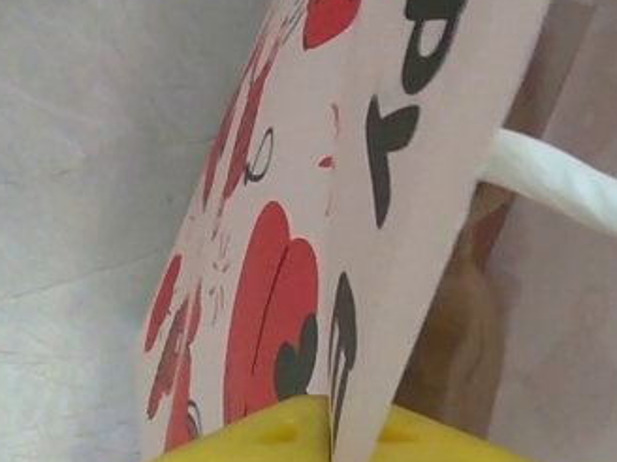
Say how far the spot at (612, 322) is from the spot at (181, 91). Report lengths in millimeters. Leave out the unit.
217
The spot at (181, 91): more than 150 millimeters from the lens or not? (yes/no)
Yes
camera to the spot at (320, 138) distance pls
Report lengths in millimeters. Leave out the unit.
87
